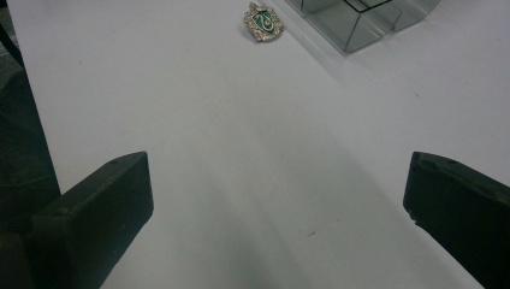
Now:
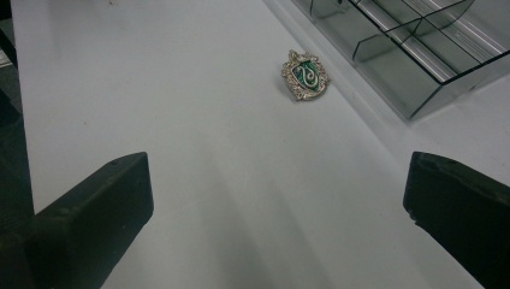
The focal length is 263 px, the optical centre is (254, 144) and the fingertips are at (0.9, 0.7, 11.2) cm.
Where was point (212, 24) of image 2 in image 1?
out of view
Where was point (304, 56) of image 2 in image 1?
[262, 7]
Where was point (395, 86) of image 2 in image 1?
[333, 27]
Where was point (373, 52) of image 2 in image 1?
[319, 6]
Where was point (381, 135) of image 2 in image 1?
[324, 64]
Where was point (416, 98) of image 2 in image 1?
[347, 31]
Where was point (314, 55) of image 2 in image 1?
[270, 7]
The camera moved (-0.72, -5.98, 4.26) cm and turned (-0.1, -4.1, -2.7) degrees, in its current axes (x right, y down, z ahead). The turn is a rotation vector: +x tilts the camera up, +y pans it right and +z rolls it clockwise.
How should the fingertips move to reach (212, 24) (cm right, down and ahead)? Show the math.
Same point in image 1: out of view, so can't triangulate
Estimated depth ≈ 23.1 cm
Right of the camera = (x - centre x) × depth / focal length = (212 - 254) × 23.1 / 263 = -3.7 cm
Down from the camera = (y - centre y) × depth / focal length = (24 - 144) × 23.1 / 263 = -10.5 cm
From the fingertips = (right, down, depth) - fingertips = (-3.7, -10.5, 23.1) - (0.9, 0.7, 11.2) = (-4.6, -11.2, 11.9) cm
Between the fingers? no
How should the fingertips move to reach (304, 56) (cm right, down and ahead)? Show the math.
Same point in image 1: (262, 7)
Lens distortion: small
Corrected for the turn = (262, 7) rotated by (0.1, 4.1, 2.7) degrees = (287, 7)
Parallax in y = 7 - 56 = -49 px
Pixels from centre = 7 - 144 = -137 px
Depth = (focal length × move down - pixels from centre × move ahead) / parallax = (263 × (-5.98) - (-137) × 4.26) / (-49) = (-1572.74 - (-583.62)) / (-49) = -989.12 / (-49) = 20.2 cm
Right of the camera = (x - centre x) × depth / focal length = (304 - 254) × 20.2 / 263 = 3.8 cm
Down from the camera = (y - centre y) × depth / focal length = (56 - 144) × 20.2 / 263 = -6.8 cm
From the fingertips = (right, down, depth) - fingertips = (3.8, -6.8, 20.2) - (0.9, 0.7, 11.2) = (2.9, -7.5, 9.0) cm
Between the fingers? no
